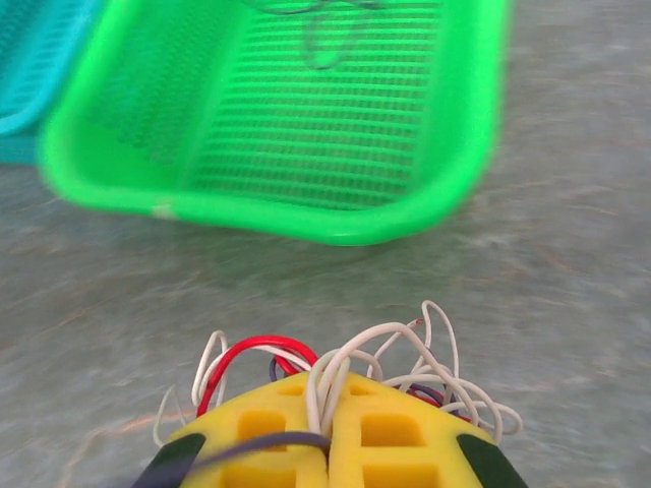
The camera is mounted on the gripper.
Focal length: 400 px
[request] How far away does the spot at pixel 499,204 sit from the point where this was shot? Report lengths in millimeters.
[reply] 261
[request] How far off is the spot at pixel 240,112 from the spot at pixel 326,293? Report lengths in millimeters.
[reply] 176
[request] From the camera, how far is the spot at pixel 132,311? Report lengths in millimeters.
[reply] 297
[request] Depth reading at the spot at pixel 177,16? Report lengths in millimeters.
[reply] 315
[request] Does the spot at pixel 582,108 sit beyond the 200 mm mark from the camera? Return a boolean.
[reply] True
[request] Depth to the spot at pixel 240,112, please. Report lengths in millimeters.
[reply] 337
